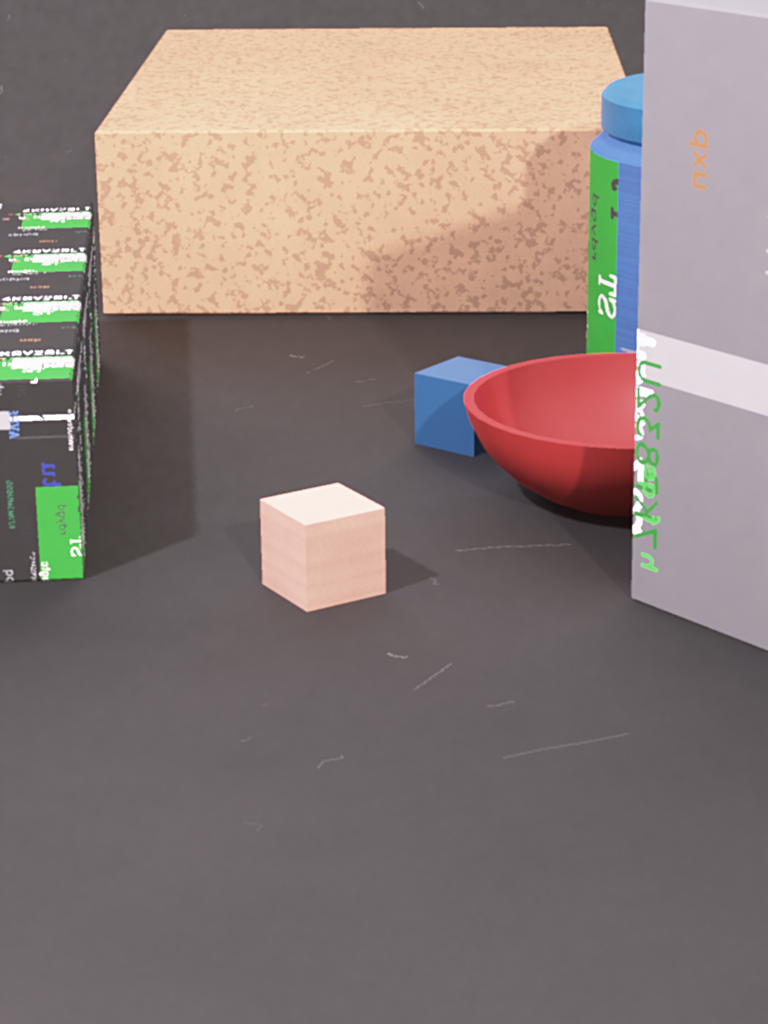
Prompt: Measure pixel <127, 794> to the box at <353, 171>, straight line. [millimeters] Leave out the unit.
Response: 426

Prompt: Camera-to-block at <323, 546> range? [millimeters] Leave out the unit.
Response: 680

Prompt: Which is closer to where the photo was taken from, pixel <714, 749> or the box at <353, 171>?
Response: pixel <714, 749>

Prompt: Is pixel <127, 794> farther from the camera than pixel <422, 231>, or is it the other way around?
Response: pixel <422, 231>

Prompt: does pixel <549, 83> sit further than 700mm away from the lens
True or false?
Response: True

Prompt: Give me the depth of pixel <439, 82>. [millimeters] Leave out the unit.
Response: 1043

